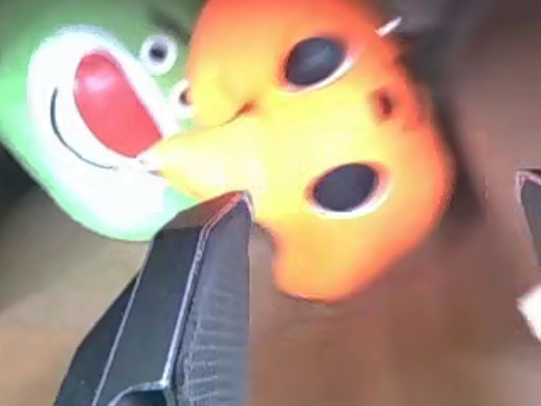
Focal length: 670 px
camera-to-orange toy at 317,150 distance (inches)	7
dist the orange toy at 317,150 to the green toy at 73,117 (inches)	3
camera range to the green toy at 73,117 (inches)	7
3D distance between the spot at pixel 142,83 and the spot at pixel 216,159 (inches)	1
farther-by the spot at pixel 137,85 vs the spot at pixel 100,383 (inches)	4
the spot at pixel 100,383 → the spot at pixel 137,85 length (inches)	5
